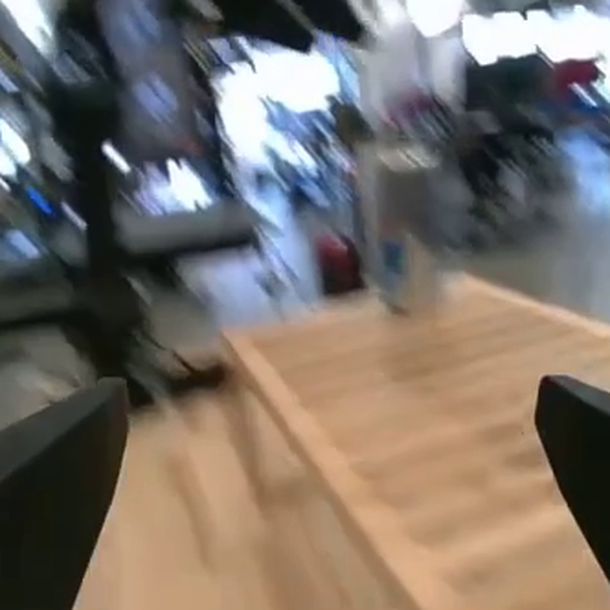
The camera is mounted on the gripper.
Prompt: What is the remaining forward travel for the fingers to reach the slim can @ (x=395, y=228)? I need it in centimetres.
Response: About 38.8 centimetres along the axis.

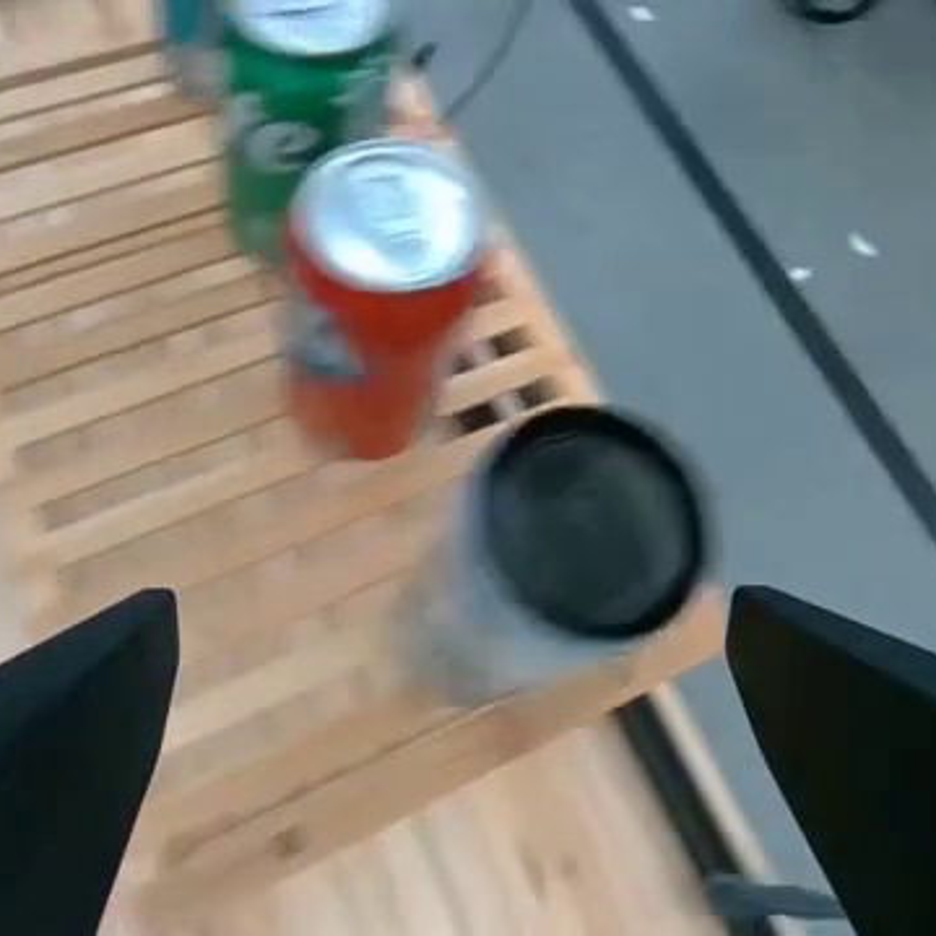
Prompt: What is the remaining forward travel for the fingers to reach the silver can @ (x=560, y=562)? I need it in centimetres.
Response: About 7.0 centimetres along the axis.

